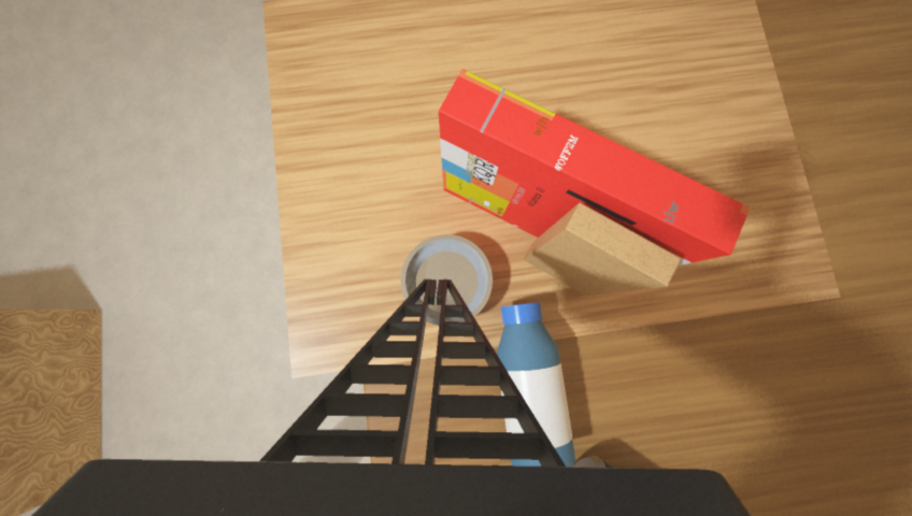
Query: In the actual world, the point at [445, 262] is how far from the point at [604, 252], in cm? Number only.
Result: 14.0
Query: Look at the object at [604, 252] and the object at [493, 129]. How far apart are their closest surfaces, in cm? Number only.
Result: 0.6
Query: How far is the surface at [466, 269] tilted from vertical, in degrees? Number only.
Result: 90
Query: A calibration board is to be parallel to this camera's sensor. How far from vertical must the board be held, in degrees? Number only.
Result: 82
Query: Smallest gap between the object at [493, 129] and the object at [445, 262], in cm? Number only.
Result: 3.4
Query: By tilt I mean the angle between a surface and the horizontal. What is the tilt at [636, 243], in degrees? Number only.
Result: 0
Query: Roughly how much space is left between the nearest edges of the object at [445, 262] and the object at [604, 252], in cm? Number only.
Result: 3.2
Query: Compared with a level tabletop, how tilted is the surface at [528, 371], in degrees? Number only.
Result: 13
